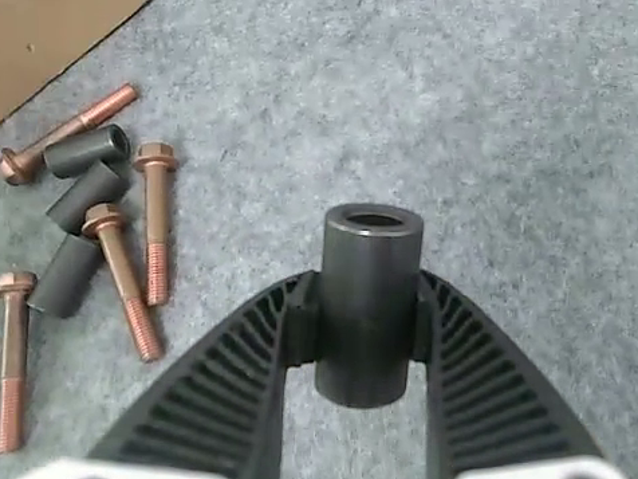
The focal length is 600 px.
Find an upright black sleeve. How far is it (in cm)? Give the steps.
Location: (370, 267)
Endpoints: (321, 301), (414, 310)
Span in the image = √((414 − 321)² + (310 − 301)²) = 93 px
True span ≈ 1.9 cm
Distance from the camera = focal length × true span ÷ span in the image = 600 × 1.9 ÷ 93 = 12.3 cm
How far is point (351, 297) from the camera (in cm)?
11.7
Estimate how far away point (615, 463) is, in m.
0.213
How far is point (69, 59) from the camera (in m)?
0.325
